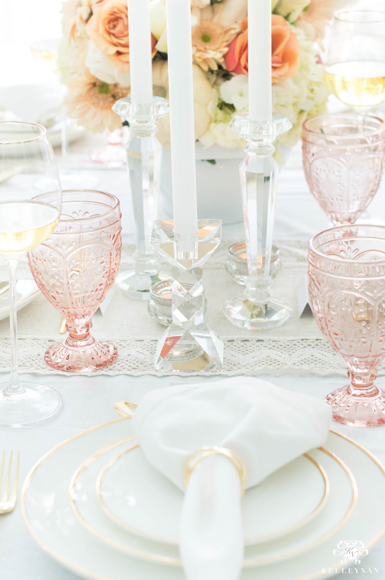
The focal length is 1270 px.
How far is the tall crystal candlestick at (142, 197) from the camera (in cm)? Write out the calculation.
Opposite edges: (140, 104), (140, 298)
Physical size ≈ 21.5 cm
Size in the image = 298 − 104 = 194 px
Distance from the camera = focal length × physical size ÷ size in the image = 1270 × 21.5 ÷ 194 = 140.7 cm
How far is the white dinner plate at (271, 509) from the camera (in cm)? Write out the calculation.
Opposite edges: (68, 494), (353, 511)
Physical size ≈ 22.2 cm
Size in the image = √((353 − 68)² + (511 − 494)²) = 286 px
Distance from the camera = focal length × physical size ÷ size in the image = 1270 × 22.2 ÷ 286 = 98.6 cm
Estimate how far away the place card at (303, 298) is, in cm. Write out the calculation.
Opposite edges: (305, 273), (299, 317)
Physical size ≈ 4.7 cm
Size in the image = √((305 − 299)² + (317 − 273)²) = 44 px
Distance from the camera = focal length × physical size ÷ size in the image = 1270 × 4.7 ÷ 44 = 135.7 cm
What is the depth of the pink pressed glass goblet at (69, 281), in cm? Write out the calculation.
Opposite edges: (74, 190), (74, 372)
Physical size ≈ 17.6 cm
Size in the image = 372 − 190 = 182 px
Distance from the camera = focal length × physical size ÷ size in the image = 1270 × 17.6 ÷ 182 = 122.8 cm
